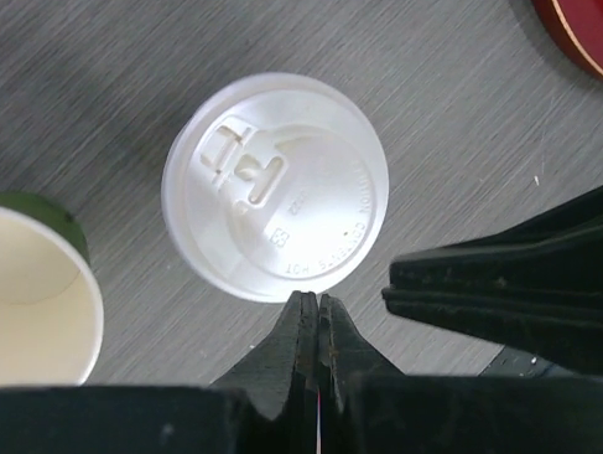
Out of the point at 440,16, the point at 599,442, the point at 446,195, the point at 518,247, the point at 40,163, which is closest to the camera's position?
the point at 599,442

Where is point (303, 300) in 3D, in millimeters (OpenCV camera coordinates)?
(1, 20, 134)

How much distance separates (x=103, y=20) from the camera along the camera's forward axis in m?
0.258

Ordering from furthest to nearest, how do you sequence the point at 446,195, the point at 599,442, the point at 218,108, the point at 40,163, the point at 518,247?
the point at 446,195
the point at 40,163
the point at 218,108
the point at 518,247
the point at 599,442

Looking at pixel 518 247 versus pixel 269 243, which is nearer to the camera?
pixel 518 247

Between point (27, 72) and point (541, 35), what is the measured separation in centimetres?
33.2

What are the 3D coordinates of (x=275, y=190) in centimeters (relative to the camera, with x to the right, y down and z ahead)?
(-0.9, -1.3, 17.5)

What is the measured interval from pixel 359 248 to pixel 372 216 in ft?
0.045

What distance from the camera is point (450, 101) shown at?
0.334m

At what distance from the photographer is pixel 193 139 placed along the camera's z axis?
169 millimetres

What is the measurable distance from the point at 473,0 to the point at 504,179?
129 millimetres

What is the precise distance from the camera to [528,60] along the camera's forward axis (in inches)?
13.69

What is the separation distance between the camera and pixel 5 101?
25.2 cm

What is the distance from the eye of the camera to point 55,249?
269mm

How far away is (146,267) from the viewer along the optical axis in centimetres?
29.2

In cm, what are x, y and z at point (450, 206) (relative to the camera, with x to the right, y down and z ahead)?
(10.9, -1.5, 35.3)

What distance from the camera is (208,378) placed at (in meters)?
0.320

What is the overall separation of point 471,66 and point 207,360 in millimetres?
267

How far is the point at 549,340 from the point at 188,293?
24.7 centimetres

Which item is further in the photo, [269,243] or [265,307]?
[265,307]

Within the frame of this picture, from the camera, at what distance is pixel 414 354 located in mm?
372

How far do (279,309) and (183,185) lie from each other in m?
0.170

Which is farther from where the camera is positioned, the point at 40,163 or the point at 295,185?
the point at 40,163
